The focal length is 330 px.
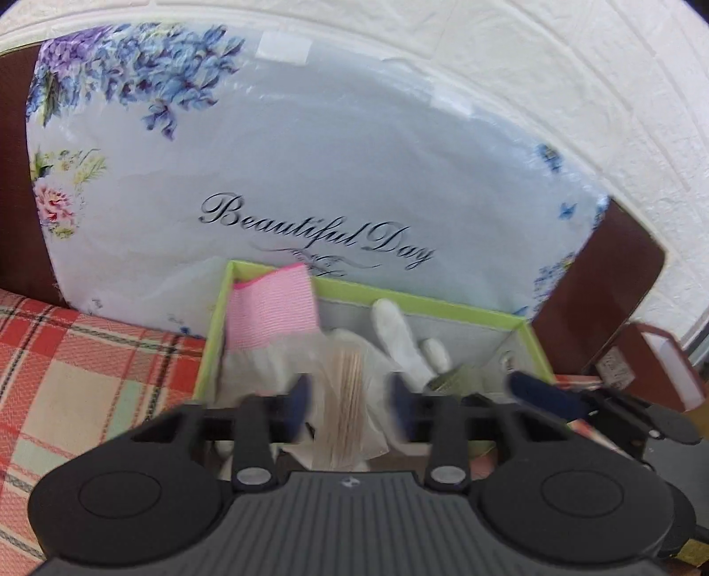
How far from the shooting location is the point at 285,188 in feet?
0.650

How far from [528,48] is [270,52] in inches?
6.99

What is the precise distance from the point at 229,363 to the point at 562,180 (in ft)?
0.944

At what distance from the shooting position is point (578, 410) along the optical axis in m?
0.144

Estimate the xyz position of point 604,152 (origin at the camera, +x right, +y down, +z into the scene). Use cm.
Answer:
(23.4, -13.6, 21.2)

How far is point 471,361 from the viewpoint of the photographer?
13.02 inches

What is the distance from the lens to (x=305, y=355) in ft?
0.695

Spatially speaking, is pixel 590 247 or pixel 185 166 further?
pixel 590 247

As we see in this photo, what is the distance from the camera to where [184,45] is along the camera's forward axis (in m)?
0.127

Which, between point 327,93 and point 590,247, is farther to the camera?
point 590,247

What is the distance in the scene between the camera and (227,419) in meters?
0.087

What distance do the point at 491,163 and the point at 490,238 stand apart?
2.48 inches

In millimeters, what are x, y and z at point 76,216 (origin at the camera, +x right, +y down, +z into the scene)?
(-208, -63, 181)

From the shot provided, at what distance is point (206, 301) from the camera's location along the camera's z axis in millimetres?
257

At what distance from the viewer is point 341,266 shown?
0.246 m

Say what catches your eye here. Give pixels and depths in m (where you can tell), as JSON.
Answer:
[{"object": "green-rimmed open box", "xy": [426, 306], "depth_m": 0.269}, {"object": "brown box", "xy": [656, 363]}, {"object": "plastic-wrapped floral pillow", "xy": [310, 177], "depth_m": 0.196}, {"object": "pink-cuffed white glove", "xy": [270, 315], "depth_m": 0.225}]

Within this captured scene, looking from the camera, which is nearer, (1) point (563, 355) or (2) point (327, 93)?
(2) point (327, 93)

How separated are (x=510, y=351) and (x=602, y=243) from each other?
0.488ft
